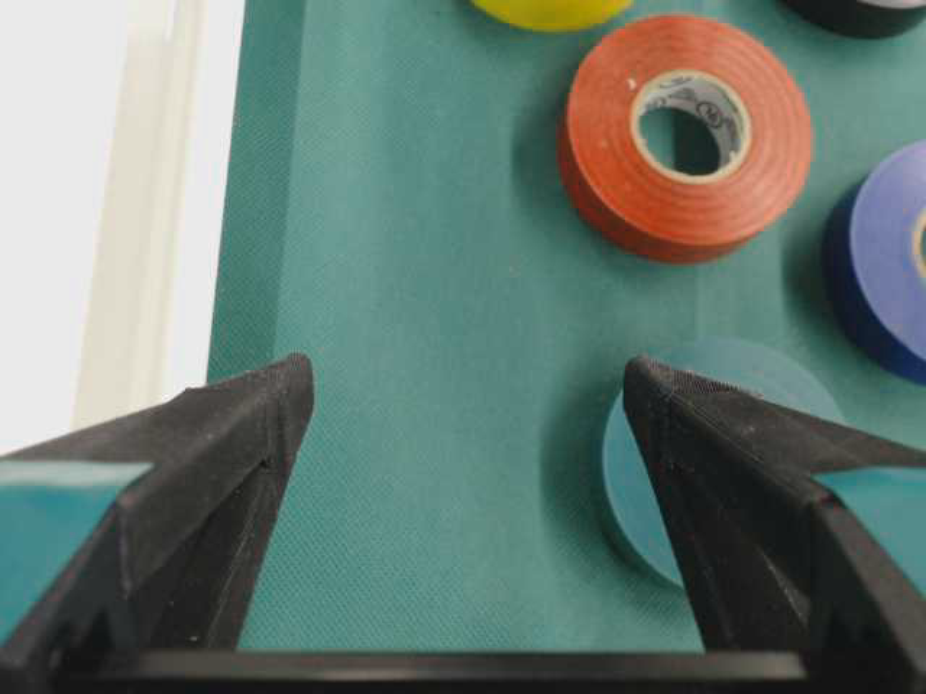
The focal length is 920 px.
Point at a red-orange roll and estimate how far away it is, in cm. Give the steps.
Pixel: (696, 65)
Edges: (567, 109), (807, 172)
Span in pixels = √((807 - 567)² + (172 - 109)²) = 248 px
True span ≈ 7.2 cm
Distance from the camera = focal length · true span / span in pixels = 920 · 7.2 / 248 = 26.7 cm
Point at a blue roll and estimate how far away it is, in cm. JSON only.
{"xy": [876, 245], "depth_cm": 26.4}
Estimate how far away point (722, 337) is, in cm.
25.2
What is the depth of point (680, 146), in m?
0.285
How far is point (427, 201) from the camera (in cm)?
27.1
